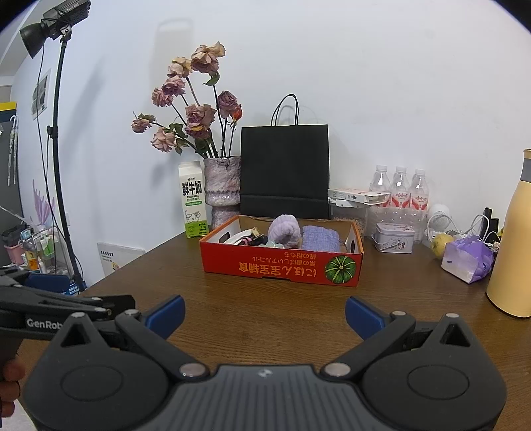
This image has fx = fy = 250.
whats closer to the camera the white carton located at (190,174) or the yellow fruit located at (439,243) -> The yellow fruit, I think.
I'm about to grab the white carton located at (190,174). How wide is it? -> It's about 6.9 cm across.
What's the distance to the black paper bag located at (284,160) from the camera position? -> About 64.4 cm from the camera.
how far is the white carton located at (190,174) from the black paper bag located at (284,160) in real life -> ~28.0 cm
